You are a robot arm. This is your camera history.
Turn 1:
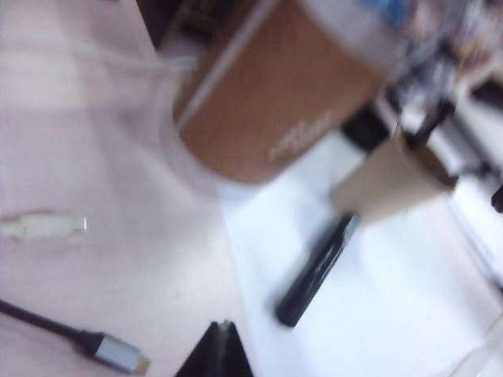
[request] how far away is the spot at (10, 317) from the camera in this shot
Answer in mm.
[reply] I'd say 164 mm.
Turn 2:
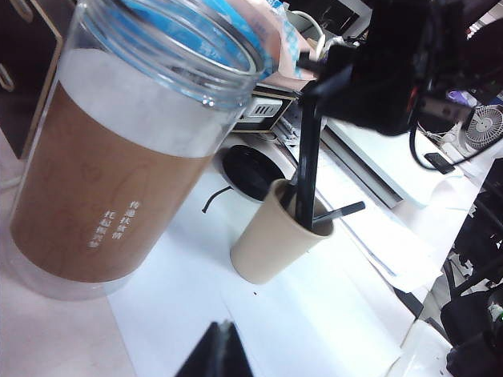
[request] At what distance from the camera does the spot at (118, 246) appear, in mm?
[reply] Depth: 231 mm.
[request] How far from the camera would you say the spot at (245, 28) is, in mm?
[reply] I'd estimate 425 mm.
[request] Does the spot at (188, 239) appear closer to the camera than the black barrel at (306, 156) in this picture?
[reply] No.
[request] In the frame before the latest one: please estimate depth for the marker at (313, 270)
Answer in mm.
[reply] 277 mm.
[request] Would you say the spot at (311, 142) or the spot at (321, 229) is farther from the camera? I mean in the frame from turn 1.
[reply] I think the spot at (321, 229).
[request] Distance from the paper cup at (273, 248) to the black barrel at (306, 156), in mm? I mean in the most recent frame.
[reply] It's about 93 mm.
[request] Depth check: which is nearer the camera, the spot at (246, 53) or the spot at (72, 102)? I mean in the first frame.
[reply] The spot at (246, 53) sits closer.
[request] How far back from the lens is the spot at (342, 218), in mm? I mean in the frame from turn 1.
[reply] Depth: 338 mm.
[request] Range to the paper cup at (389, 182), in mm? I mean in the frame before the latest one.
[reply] 306 mm or so.
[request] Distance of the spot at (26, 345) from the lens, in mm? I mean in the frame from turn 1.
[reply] Estimated at 162 mm.
